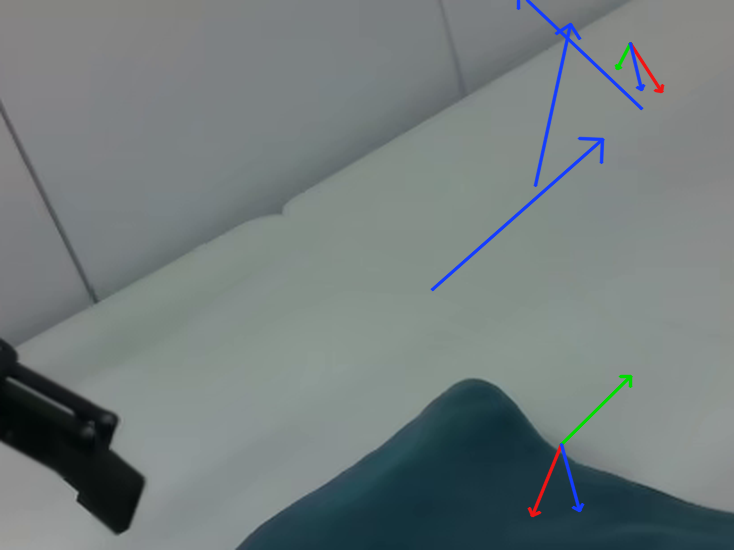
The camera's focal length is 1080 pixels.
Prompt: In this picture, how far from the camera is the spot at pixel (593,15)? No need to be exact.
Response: Somewhere near 104 centimeters.

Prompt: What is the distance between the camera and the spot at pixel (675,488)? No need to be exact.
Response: Roughly 43 centimeters.

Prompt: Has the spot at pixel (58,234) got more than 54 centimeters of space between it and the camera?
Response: Yes.

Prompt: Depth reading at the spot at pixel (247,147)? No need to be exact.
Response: The depth is 88 centimeters.

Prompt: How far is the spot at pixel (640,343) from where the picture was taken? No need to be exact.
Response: Roughly 53 centimeters.

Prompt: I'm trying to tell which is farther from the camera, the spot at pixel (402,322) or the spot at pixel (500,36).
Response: The spot at pixel (500,36) is deeper.

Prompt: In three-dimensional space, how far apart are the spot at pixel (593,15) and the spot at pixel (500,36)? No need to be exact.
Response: Somewhere around 11 centimeters.

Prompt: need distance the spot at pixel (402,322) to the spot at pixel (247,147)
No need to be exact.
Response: approx 31 centimeters

